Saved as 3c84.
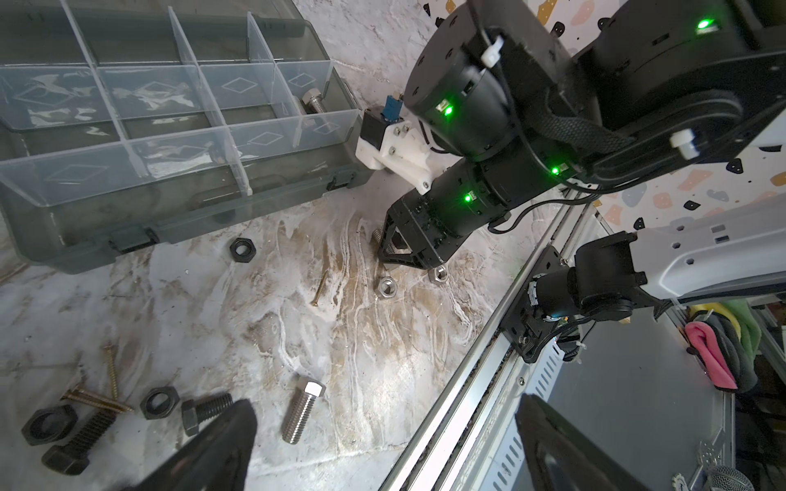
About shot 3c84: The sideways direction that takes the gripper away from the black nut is right.
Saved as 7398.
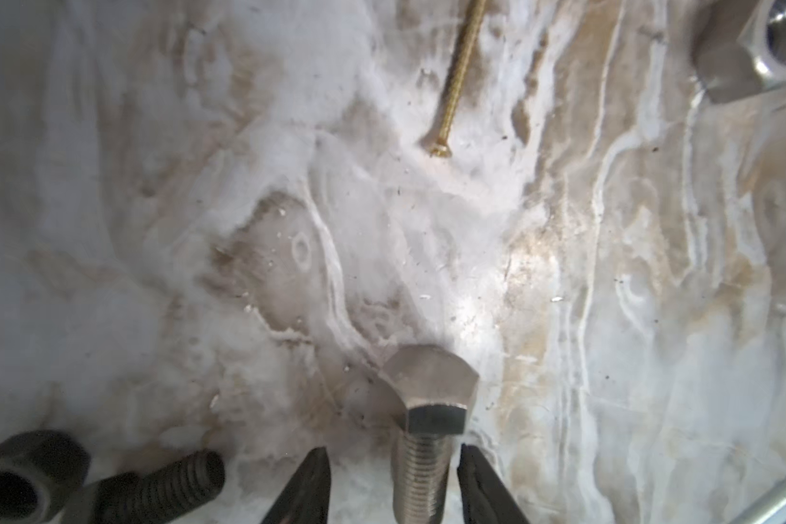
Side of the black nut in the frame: left.
